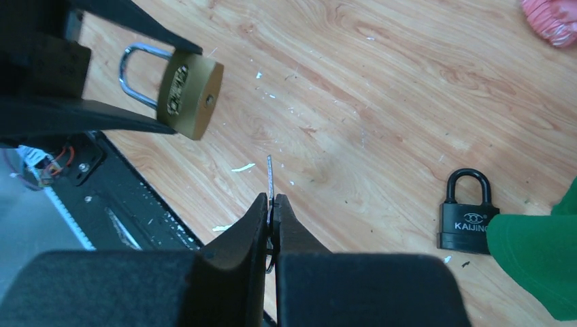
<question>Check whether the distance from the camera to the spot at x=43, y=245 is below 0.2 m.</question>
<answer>no</answer>
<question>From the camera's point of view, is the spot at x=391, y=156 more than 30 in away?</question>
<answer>no</answer>
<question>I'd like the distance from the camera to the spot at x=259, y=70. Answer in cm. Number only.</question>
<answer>42.5</answer>
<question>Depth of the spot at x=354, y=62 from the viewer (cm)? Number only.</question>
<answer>38.8</answer>
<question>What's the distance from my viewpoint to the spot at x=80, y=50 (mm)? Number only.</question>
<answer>207</answer>
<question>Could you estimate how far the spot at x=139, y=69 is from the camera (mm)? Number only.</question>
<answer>488</answer>
